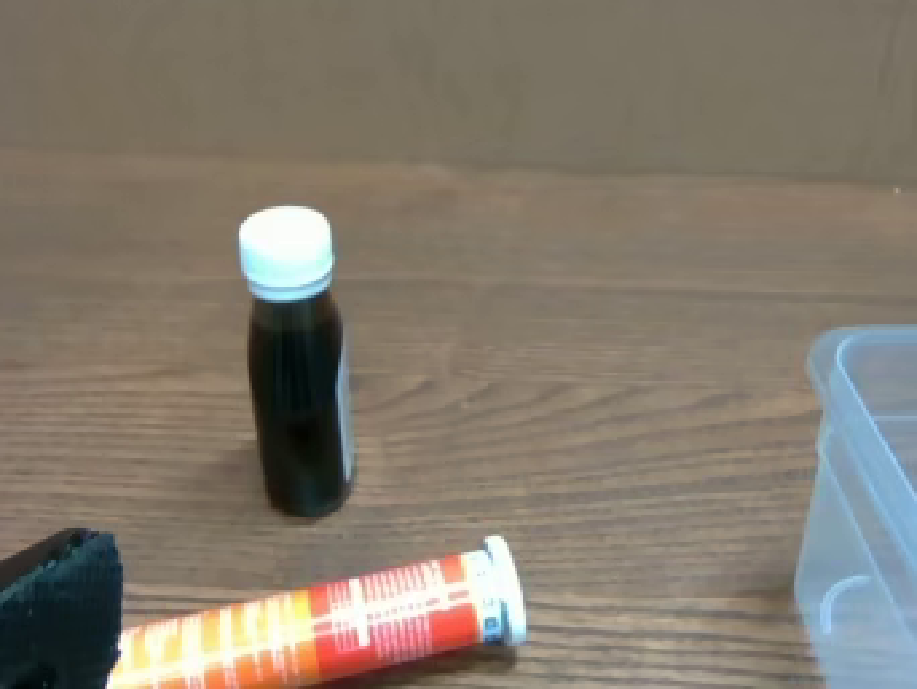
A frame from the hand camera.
* **depth order the white cap at 282,231 vs the orange tube - farther:** the white cap
* **the bottle at 296,352 overall length:** 12 cm
* **the white cap at 282,231 - width:** 3 cm
* **the bottle at 296,352–the orange tube at 218,658 distance:** 10 cm
* **the bottle at 296,352 measured width:** 3 cm
